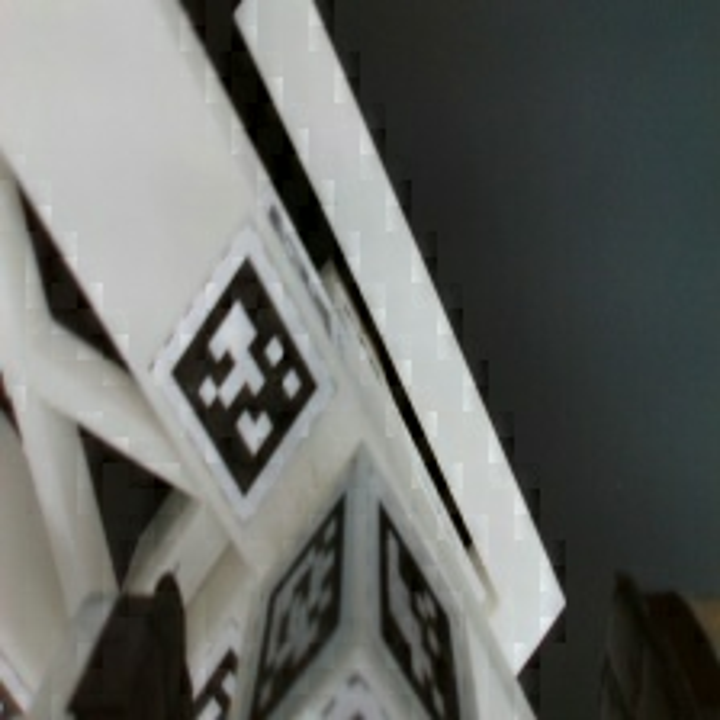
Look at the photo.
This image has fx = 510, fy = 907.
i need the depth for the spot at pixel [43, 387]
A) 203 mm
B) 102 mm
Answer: B
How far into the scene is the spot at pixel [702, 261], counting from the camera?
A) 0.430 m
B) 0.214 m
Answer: B
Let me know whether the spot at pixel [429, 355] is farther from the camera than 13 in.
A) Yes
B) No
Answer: B
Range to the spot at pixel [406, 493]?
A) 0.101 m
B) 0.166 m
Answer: A
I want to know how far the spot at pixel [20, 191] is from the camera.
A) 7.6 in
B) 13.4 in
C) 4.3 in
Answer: C
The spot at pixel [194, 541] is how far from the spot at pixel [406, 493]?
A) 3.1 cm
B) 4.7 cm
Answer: B
